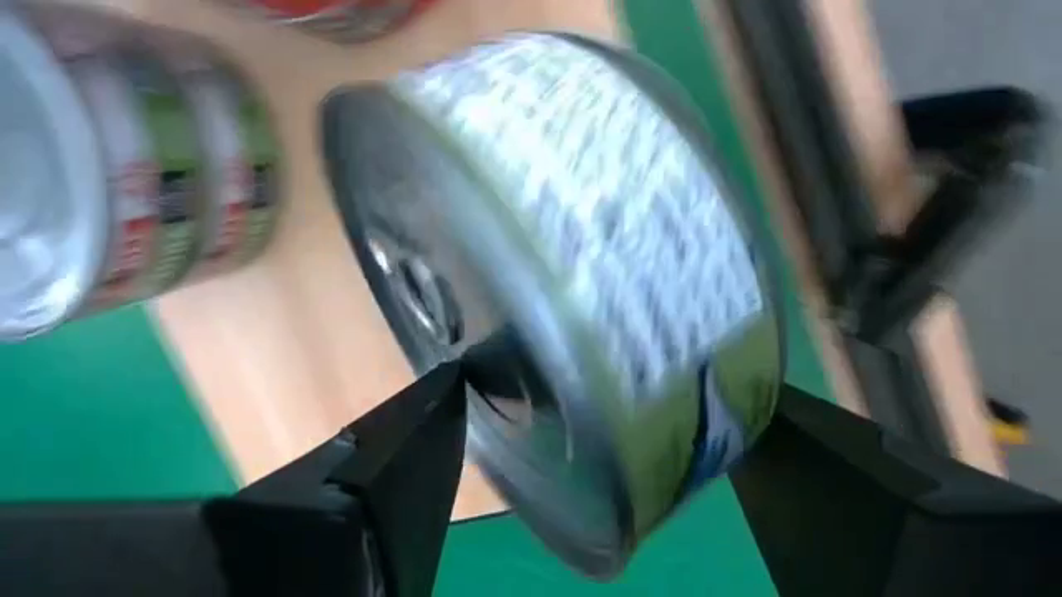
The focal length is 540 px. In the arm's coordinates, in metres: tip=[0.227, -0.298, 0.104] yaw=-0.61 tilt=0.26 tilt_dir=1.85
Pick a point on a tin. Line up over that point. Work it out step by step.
Tin: at (565, 282)
Where the gripper would land: (581, 388)
Gap right in the image ≈ 0.003 m
Gap up in the image ≈ 0.029 m
Image right, in the arm's axes = (cos(yaw), sin(yaw)) = (cos(-0.61), sin(-0.61)) = (0.820, -0.573)
Image up, in the arm's axes = (-sin(yaw), cos(yaw)) = (0.573, 0.820)
Move = gap right × image right + gap up × image up = 0.003 × (0.820, -0.573) + 0.029 × (0.573, 0.820) = (0.019, 0.022) m
Goal = tip + move = (0.227, -0.298) + (0.019, 0.022) = (0.246, -0.276) m
Length of the move = √(0.019² + 0.022²) = 0.029 m
Lined up before moving (within 0.02 m)? 0.029 ≥ 0.02, so no
